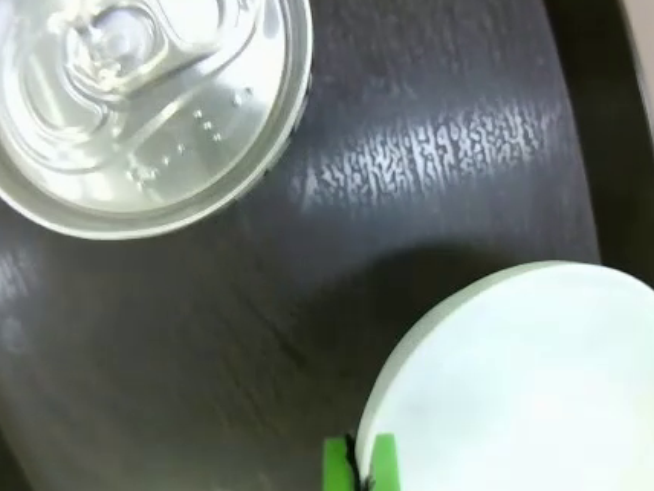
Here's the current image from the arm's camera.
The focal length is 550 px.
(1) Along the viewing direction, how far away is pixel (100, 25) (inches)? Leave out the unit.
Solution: 6.0
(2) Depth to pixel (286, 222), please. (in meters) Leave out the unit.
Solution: 0.184
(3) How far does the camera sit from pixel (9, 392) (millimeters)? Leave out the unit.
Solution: 189
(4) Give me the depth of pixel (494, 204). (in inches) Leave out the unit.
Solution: 7.4
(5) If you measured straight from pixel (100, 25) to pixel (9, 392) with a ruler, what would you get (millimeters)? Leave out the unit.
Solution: 142
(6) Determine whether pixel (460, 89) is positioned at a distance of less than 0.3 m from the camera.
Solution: Yep
